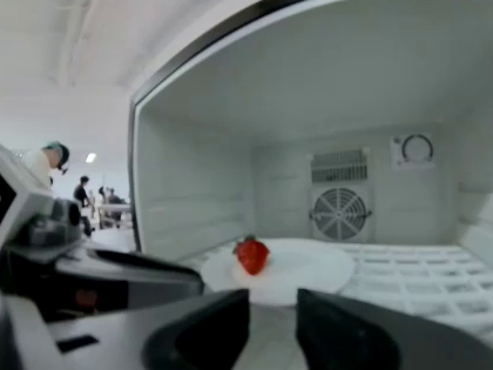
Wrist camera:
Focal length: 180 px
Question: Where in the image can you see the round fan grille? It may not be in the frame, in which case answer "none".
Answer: x=337, y=214

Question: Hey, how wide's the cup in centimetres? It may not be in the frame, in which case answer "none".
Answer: none

